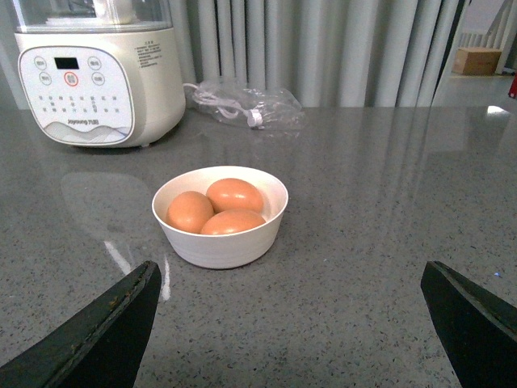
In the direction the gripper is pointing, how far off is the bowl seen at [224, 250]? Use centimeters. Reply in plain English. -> That'd be 12.2 centimetres.
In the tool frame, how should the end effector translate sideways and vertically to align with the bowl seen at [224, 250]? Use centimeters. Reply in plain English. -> It's 3.5 centimetres to the left and 9.2 centimetres down.
